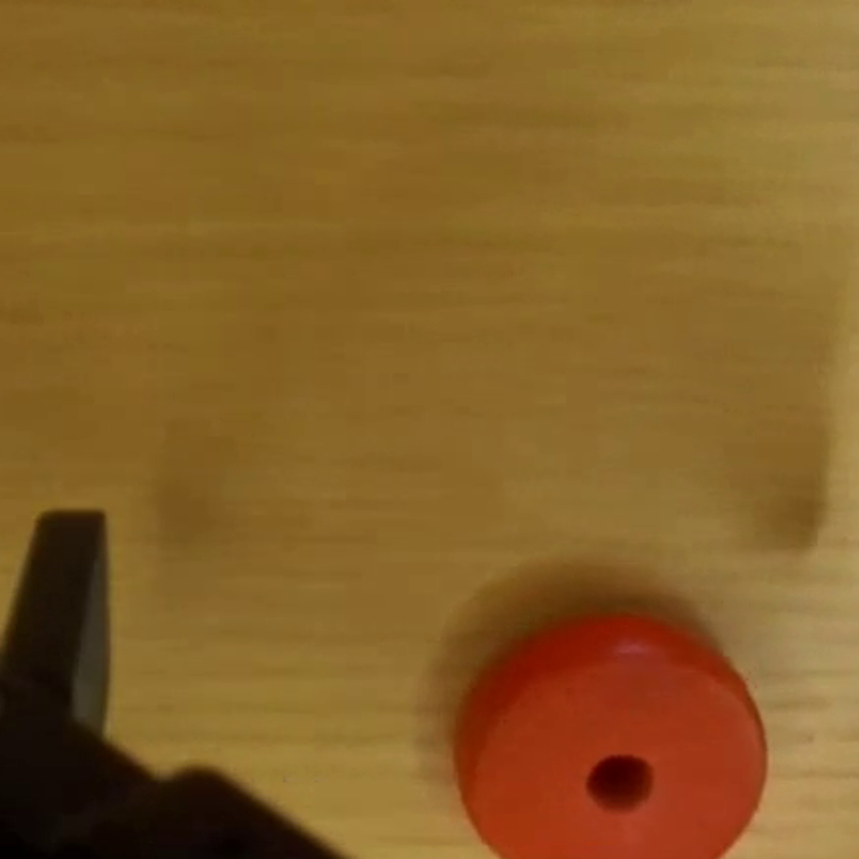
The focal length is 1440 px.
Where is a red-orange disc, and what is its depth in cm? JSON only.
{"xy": [608, 728], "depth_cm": 17.0}
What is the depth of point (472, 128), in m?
0.154
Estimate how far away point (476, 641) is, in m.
0.178
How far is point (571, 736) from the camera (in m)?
0.170
